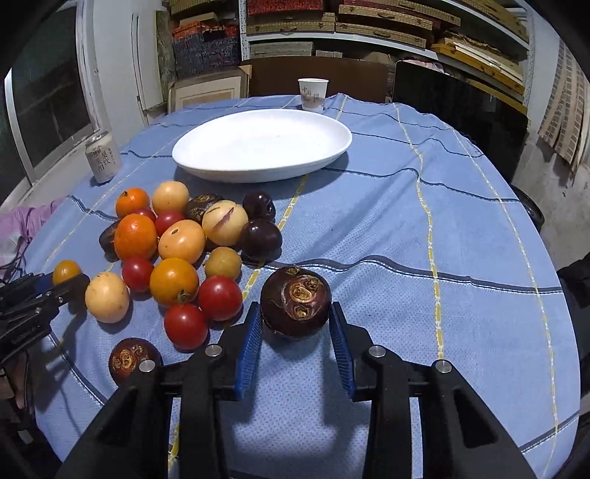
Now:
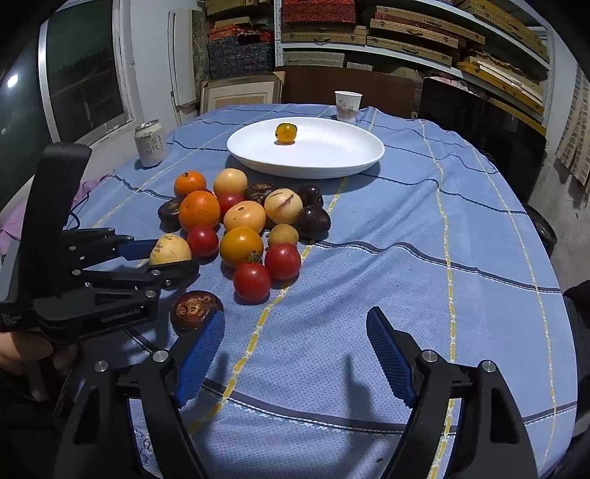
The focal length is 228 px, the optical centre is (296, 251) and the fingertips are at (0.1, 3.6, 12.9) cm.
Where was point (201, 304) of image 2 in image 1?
[133, 357]
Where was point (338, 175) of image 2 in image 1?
[296, 173]
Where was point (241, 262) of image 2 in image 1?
[173, 302]
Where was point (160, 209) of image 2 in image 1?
[101, 236]
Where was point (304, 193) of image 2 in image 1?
[250, 202]
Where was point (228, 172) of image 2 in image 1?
[166, 186]
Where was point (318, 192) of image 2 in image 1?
[267, 200]
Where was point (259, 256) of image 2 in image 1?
[190, 296]
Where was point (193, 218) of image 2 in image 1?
[124, 249]
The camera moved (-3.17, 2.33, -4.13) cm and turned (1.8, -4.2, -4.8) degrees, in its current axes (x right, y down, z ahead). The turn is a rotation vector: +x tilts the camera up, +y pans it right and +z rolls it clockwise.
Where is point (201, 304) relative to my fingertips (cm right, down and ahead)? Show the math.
In image 1: (133, 357)
Lens distortion: too large to triangulate
Depth ≈ 15.1 cm
Right of the camera ≈ -6.9 cm
Down from the camera ≈ 3.9 cm
Offset = (right, down, depth) − fingertips = (-6.9, 3.9, 15.1) − (0.1, 3.6, 12.9) = (-7.0, 0.3, 2.2) cm
If I closed now, would that point be between the fingertips? no
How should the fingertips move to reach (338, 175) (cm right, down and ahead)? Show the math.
In image 1: (296, 173)
Lens distortion: too large to triangulate
Depth ≈ 27.4 cm
Right of the camera ≈ 5.3 cm
Down from the camera ≈ -9.7 cm
Offset = (right, down, depth) − fingertips = (5.3, -9.7, 27.4) − (0.1, 3.6, 12.9) = (5.2, -13.3, 14.5) cm
If I closed now, would that point be between the fingertips? no
